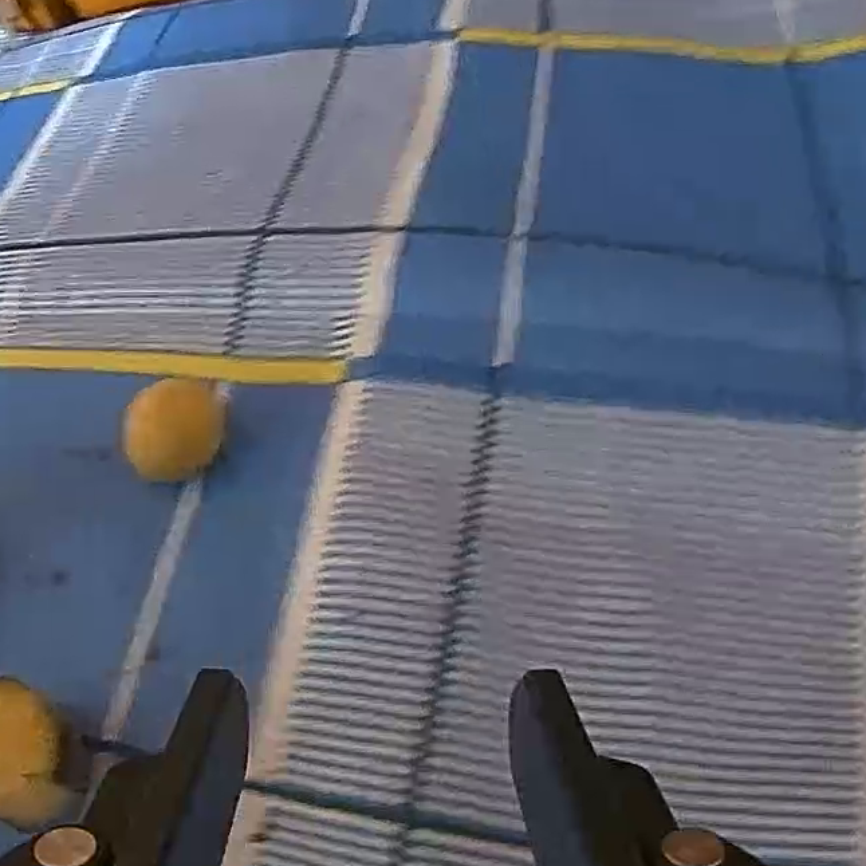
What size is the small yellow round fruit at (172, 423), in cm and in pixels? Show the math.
Physical size ≈ 2.7 cm
Edge pixels: (172, 377), (172, 481)
Size in the image = 481 - 377 = 104 px
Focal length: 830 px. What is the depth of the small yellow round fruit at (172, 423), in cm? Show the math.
Distance = focal length * physical size / size in the image = 830 * 2.7 / 104 = 21.5 cm
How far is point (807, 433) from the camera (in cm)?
18.2
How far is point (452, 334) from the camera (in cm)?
21.7
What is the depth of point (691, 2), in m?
0.270
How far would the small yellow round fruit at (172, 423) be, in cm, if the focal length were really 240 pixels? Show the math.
Distance = focal length * physical size / size in the image = 240 * 2.7 / 104 = 6.2 cm
